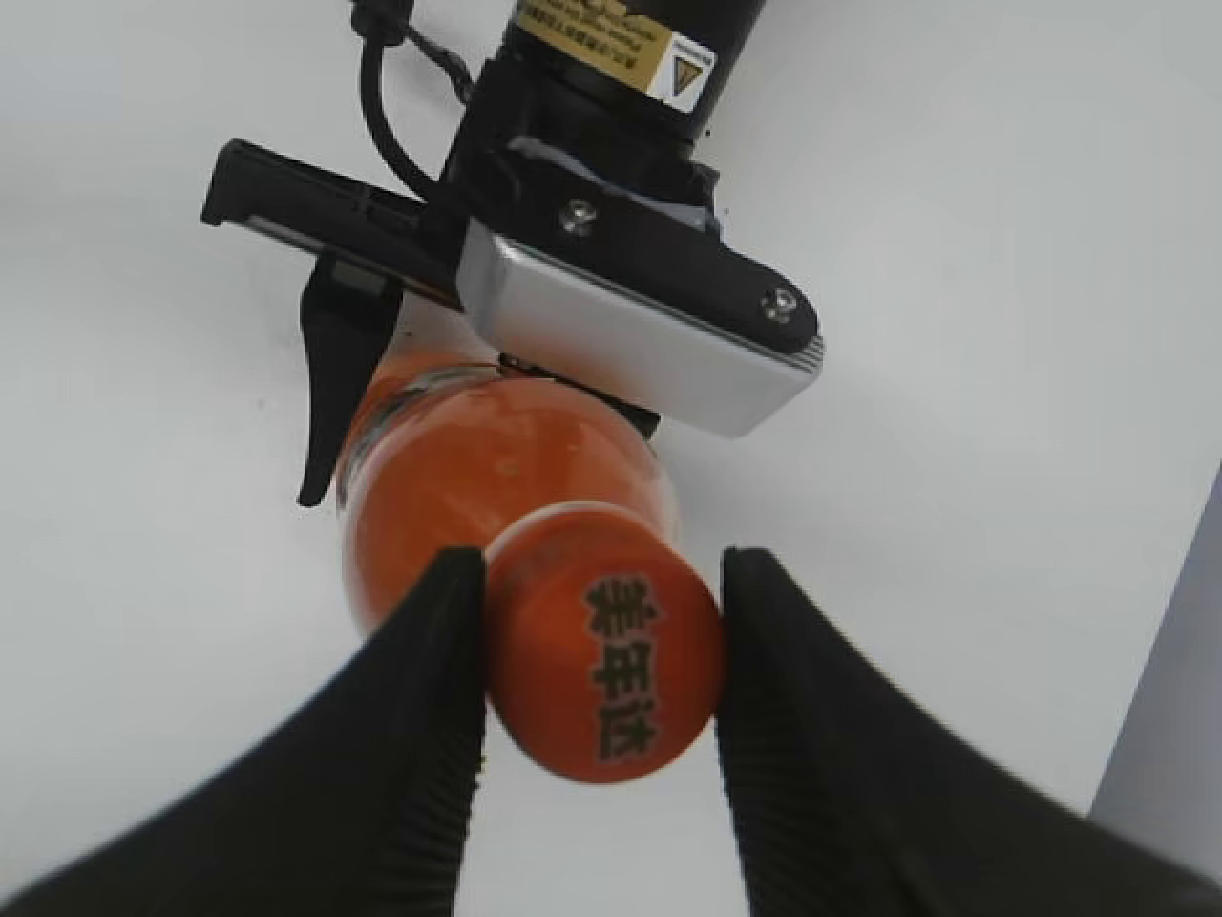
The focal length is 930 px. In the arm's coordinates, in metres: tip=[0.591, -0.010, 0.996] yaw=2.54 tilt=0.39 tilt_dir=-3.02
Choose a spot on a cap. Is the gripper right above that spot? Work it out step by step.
Cap: at (600, 660)
Where the gripper would land: (606, 621)
Offset right in the image ≈ -0.005 m
Offset up in the image ≈ 0.002 m
Image right, in the arm's axes = (cos(yaw), sin(yaw)) = (cos(2.54), sin(2.54)) = (-0.824, 0.566)
Image up, in the arm's axes = (-sin(yaw), cos(yaw)) = (-0.566, -0.824)
Move = offset right × image right + offset up × image up = -0.005 × (-0.824, 0.566) + 0.002 × (-0.566, -0.824) = (0.003, -0.004) m
New position = tip + move = (0.591, -0.010) + (0.003, -0.004) = (0.594, -0.014) m
Distance to move = √(0.003² + (-0.004)²) = 0.005 m
Lined up (within 0.02 m)? 0.005 < 0.02, so yes
